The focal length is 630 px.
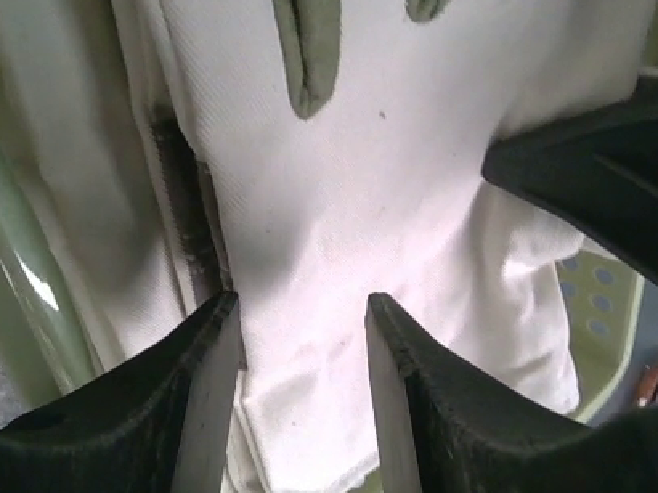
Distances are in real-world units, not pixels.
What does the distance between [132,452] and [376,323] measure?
7.1cm

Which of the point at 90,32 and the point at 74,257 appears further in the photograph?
the point at 74,257

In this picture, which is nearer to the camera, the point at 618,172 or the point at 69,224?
the point at 69,224

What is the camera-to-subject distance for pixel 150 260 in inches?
5.41

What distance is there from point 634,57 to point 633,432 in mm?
154

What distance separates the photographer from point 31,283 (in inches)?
5.04

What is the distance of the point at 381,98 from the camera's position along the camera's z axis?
0.483ft

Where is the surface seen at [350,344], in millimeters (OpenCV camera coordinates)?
(7, 31, 202)

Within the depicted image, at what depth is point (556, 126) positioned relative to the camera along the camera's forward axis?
17.8 centimetres

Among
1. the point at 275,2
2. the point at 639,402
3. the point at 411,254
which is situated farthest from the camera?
the point at 639,402

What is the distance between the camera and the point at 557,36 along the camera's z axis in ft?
0.538

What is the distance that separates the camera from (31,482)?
46mm

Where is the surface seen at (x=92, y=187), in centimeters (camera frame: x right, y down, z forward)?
(-4.6, -1.2, 12.1)

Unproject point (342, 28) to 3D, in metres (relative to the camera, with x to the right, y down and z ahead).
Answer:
(0.003, -0.043, 0.124)

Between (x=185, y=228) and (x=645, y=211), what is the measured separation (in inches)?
4.87

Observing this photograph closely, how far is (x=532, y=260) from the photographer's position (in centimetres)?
20.6

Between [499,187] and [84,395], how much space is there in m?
0.147

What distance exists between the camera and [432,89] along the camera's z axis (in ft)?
0.520

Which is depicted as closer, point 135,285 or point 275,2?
point 275,2

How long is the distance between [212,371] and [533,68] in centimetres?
12.0

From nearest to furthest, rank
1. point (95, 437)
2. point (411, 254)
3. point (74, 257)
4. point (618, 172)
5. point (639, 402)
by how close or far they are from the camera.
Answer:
point (95, 437), point (74, 257), point (618, 172), point (411, 254), point (639, 402)

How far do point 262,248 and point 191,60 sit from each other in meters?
0.052

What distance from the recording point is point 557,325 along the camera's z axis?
22.9cm
